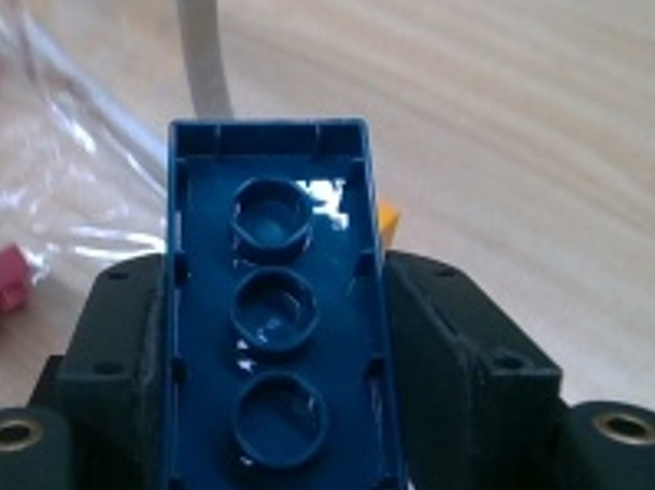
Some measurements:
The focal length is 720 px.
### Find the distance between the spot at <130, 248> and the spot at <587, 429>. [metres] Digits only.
0.177

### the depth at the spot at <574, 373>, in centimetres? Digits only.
21.5

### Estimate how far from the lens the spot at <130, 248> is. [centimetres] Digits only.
22.5

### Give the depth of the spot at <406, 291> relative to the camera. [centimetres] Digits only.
9.3

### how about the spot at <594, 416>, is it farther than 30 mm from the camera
yes

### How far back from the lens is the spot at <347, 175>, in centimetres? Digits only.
12.3

